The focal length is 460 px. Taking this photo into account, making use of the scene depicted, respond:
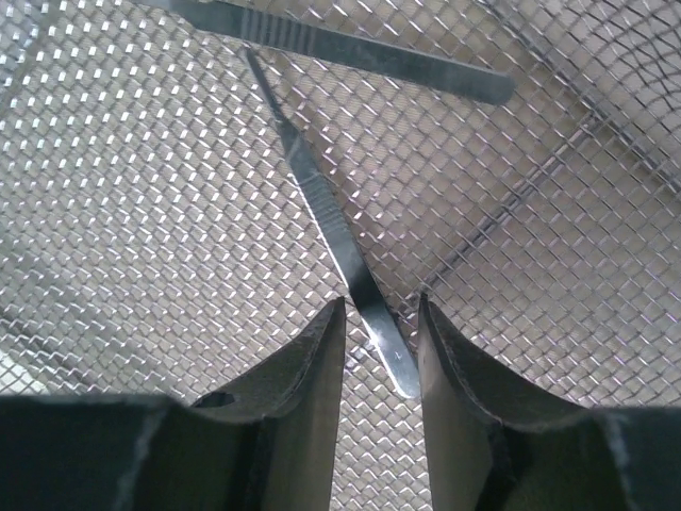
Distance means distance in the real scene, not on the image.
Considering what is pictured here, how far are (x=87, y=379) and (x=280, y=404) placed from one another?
6.53 inches

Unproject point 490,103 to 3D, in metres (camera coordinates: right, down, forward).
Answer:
(0.045, -0.045, 0.133)

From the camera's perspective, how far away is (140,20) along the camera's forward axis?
154 millimetres

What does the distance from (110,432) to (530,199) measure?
5.18 inches

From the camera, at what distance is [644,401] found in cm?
14.5

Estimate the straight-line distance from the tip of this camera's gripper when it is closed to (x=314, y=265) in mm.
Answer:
29

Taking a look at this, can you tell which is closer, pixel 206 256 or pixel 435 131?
pixel 435 131

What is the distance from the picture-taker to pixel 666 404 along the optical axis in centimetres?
14.3

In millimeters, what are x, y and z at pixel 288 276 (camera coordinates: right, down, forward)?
(-18, 7, 166)

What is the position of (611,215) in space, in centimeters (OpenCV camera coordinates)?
(8.3, -1.2, 13.2)

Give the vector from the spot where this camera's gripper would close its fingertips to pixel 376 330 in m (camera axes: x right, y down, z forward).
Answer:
(0.000, 0.009, 0.012)

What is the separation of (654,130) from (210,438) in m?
0.140

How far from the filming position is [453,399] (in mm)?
73

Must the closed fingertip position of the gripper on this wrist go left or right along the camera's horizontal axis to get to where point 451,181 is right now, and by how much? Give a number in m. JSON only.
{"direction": "right", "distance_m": 0.022}

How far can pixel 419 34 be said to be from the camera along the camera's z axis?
0.436ft

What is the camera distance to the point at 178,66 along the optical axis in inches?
6.11

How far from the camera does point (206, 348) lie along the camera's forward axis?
0.182 meters

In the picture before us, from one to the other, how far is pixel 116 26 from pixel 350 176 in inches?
3.60

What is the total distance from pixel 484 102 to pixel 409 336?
0.081m

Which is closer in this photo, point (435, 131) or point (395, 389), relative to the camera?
point (435, 131)

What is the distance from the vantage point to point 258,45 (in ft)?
0.479

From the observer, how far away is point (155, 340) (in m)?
0.188

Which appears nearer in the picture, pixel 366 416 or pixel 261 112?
pixel 261 112

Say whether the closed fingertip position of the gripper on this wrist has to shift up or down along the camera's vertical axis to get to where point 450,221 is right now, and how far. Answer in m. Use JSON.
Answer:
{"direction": "up", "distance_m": 0.028}

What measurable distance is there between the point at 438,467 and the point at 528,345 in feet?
0.246
